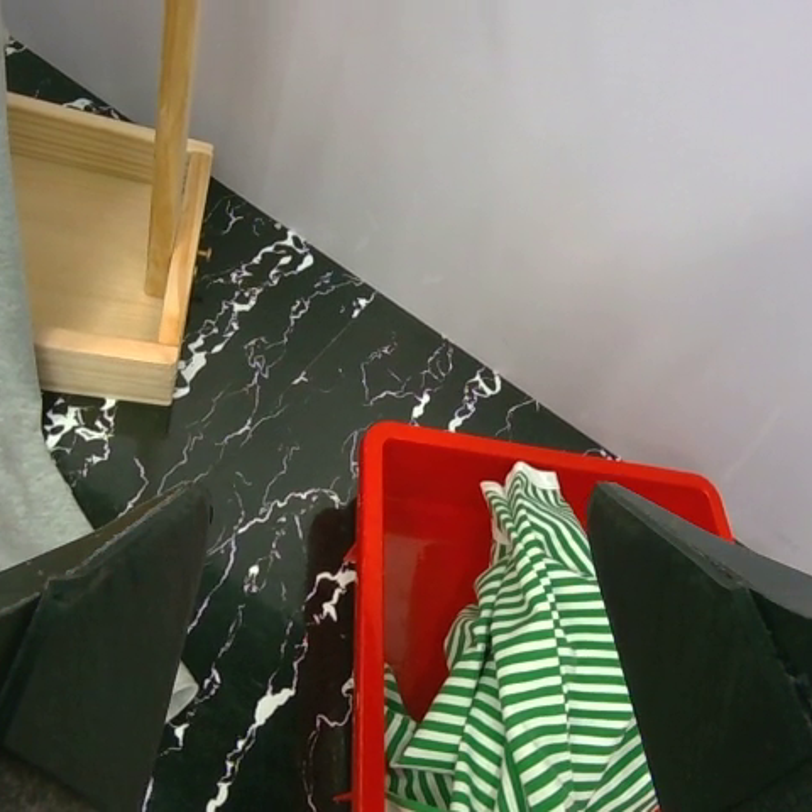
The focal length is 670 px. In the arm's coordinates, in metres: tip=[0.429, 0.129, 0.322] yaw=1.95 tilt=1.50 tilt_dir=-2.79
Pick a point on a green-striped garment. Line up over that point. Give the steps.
Green-striped garment: at (526, 728)
Going straight down, the gripper lands at: (218, 737)
Gap right in the image ≈ 0.140 m
Gap up in the image ≈ -0.005 m
Image right, in the arm's axes = (cos(yaw), sin(yaw)) = (cos(1.95), sin(1.95)) = (-0.370, 0.929)
Image up, in the arm's axes = (-sin(yaw), cos(yaw)) = (-0.929, -0.370)
Move = gap right × image right + gap up × image up = 0.140 × (-0.370, 0.929) + (-0.005) × (-0.929, -0.370) = (-0.047, 0.132) m
Goal = tip + move = (0.429, 0.129) + (-0.047, 0.132) = (0.382, 0.261) m
Distance to move = √((-0.047)² + 0.132²) = 0.140 m
Lined up before the move (within 0.02 m)? 0.140 ≥ 0.02, so no
